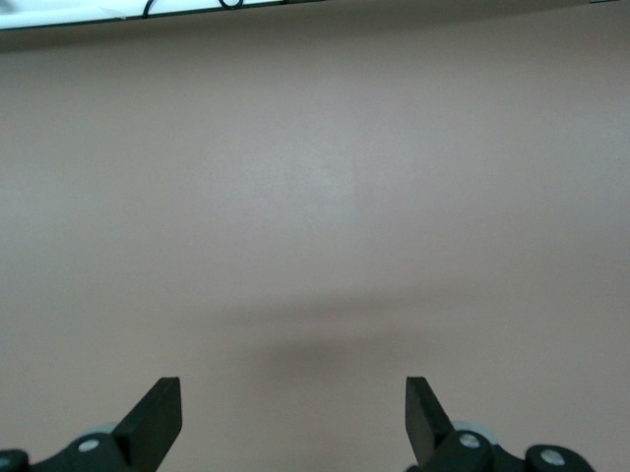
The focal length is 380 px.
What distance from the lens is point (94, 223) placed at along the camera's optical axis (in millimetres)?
608

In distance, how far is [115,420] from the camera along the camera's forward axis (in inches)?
24.58

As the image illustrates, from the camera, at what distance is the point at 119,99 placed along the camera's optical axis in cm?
59.5

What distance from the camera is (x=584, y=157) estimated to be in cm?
58.2

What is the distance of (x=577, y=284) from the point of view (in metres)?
0.59

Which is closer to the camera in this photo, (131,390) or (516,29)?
(516,29)

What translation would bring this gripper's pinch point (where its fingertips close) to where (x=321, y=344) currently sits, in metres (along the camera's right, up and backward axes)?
(0.016, -0.105, -0.445)

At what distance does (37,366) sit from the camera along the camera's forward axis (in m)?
0.62

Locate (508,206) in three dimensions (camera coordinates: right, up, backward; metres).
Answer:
(0.296, 0.053, -0.590)

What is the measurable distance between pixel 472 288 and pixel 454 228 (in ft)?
0.33

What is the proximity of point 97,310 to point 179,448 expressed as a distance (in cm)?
26.5

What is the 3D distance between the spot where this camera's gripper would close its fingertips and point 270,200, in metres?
0.46

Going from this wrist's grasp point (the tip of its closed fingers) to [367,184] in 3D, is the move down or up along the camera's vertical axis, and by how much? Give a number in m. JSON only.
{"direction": "up", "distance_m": 0.149}

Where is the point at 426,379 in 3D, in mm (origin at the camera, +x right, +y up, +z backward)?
(173, -222, -606)

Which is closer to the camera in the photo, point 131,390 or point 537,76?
point 537,76

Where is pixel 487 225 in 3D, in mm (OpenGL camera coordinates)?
(264, 23, -592)

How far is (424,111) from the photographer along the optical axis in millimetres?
584

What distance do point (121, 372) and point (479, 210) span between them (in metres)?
0.63

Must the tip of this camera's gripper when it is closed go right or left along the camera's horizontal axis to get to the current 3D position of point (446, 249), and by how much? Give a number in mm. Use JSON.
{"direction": "right", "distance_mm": 211}

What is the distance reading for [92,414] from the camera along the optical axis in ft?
2.05

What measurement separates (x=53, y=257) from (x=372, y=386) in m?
0.56

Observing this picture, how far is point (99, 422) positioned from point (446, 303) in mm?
599

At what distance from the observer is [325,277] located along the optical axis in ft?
1.98

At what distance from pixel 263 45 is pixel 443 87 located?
28.4 centimetres
